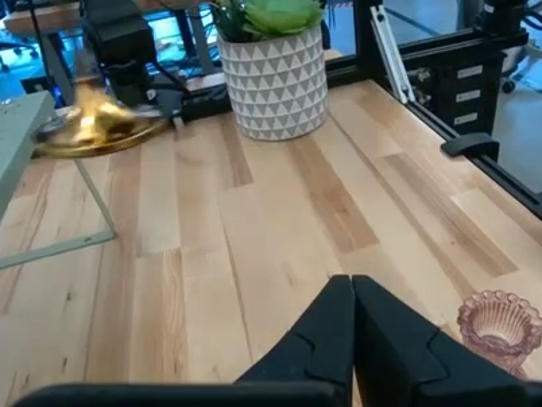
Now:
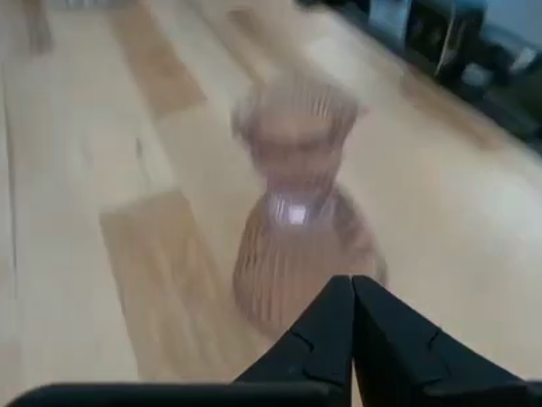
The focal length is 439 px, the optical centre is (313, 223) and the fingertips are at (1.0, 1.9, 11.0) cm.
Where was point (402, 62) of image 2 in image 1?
[541, 222]
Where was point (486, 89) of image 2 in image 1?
out of view
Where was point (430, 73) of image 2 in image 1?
out of view
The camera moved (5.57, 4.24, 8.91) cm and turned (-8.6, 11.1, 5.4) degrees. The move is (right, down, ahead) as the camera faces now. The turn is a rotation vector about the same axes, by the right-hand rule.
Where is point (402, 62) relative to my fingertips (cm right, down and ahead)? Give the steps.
In image 1: (541, 222)
Lens distortion: small
With the camera's turn undone = (541, 222) rotated by (8.6, -11.1, -5.4) degrees = (440, 142)
Shift in y = 142 − 62 = 80 px
Pixels from centre = 142 − 223 = -81 px
Depth = (focal length × move down − pixels from centre × move ahead) / shift = (439 × 4.24 − (-81) × 8.91) / 80 = (1861.36 − (-721.71)) / 80 = 2583.07 / 80 = 32.3 cm
Right of the camera = (x − centre x) × depth / focal length = (402 − 313) × 32.3 / 439 = 6.5 cm
Down from the camera = (y − centre y) × depth / focal length = (62 − 223) × 32.3 / 439 = -11.8 cm
Offset = (right, down, depth) − fingertips = (6.5, -11.8, 32.3) − (1.0, 1.9, 11.0) = (5.5, -13.7, 21.3) cm
Is that point where the fingertips would close? no
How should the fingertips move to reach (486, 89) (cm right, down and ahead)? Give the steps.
In image 1: out of view, so can't triangulate
Depth ≈ 28.5 cm
Right of the camera = (x − centre x) × depth / focal length = (486 − 313) × 28.5 / 439 = 11.2 cm
Down from the camera = (y − centre y) × depth / focal length = (89 − 223) × 28.5 / 439 = -8.7 cm
Offset = (right, down, depth) − fingertips = (11.2, -8.7, 28.5) − (1.0, 1.9, 11.0) = (10.2, -10.6, 17.5) cm
Is that point where the fingertips would close? no
